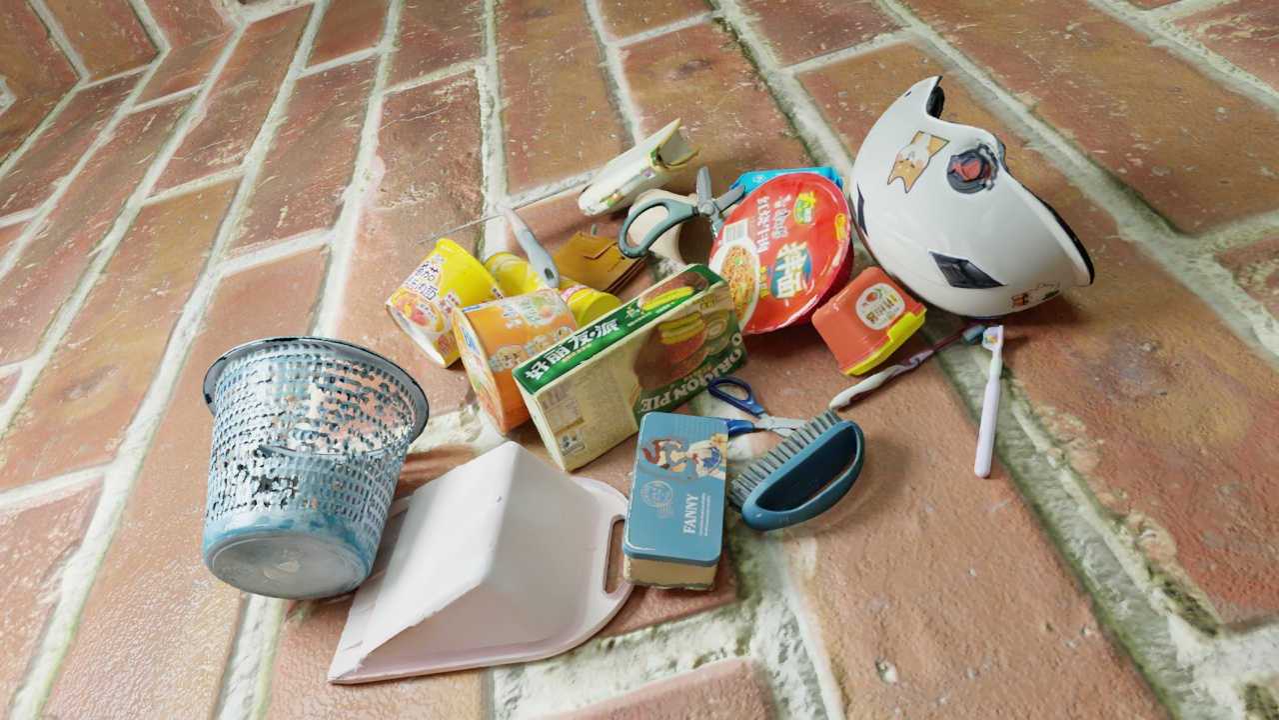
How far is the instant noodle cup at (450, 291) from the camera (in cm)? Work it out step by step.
Opposite edges: (479, 261), (412, 340)
True size ≈ 12.7 cm
Size in the image = sqrt((479 - 412)^2 + (340 - 261)^2) = 104 px
Focal length ≈ 920 px
Depth = focal length * true size / size in the image = 920 * 12.7 / 104 = 112.3 cm
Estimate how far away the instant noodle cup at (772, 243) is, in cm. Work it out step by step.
Opposite edges: (778, 174), (778, 329)
True size ≈ 17.2 cm
Size in the image = 329 - 174 = 155 px
Depth = focal length * true size / size in the image = 920 * 17.2 / 155 = 102.1 cm
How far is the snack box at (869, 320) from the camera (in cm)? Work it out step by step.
Opposite edges: (842, 372), (923, 304)
True size ≈ 10.8 cm
Size in the image = sqrt((923 - 842)^2 + (372 - 304)^2) = 106 px
Depth = focal length * true size / size in the image = 920 * 10.8 / 106 = 93.7 cm
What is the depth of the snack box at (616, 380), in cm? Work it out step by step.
Opposite edges: (534, 425), (734, 304)
True size ≈ 24.5 cm
Size in the image = sqrt((734 - 534)^2 + (425 - 304)^2) = 234 px
Depth = focal length * true size / size in the image = 920 * 24.5 / 234 = 96.3 cm
